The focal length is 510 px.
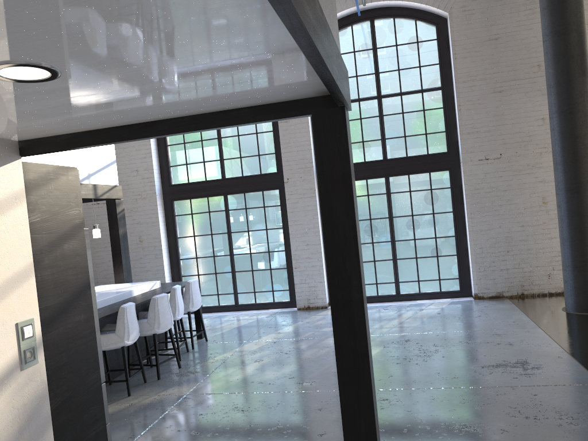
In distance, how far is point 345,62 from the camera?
9.03 metres

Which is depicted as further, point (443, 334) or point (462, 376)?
point (443, 334)

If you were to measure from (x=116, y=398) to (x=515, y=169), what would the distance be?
675 centimetres

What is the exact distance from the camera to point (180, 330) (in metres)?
7.50

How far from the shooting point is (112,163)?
24.3 ft

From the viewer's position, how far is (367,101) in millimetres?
8978

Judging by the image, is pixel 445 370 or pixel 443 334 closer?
pixel 445 370

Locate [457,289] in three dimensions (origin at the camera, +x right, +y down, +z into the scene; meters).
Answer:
(2.83, 1.05, 8.82)

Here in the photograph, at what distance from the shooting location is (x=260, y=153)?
9434 mm

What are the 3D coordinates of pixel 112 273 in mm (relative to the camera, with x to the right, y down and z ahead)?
(-3510, 874, 9833)

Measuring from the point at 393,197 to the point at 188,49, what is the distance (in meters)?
7.62

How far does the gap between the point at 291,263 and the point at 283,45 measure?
776 cm

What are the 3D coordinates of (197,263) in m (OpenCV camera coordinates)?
(-1.85, 0.67, 9.80)

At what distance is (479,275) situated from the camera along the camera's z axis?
8.43 meters

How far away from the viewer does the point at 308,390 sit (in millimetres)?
4961

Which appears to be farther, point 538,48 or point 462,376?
point 538,48

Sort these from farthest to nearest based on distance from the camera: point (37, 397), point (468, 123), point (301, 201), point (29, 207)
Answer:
1. point (301, 201)
2. point (468, 123)
3. point (29, 207)
4. point (37, 397)

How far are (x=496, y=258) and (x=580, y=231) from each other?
1.71 m

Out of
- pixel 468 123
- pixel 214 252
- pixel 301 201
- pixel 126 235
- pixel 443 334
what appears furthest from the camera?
pixel 214 252

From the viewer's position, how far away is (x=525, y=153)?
26.9 feet

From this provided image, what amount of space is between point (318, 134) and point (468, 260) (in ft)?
23.0

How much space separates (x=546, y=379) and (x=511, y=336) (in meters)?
1.51

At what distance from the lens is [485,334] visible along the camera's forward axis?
6.30m
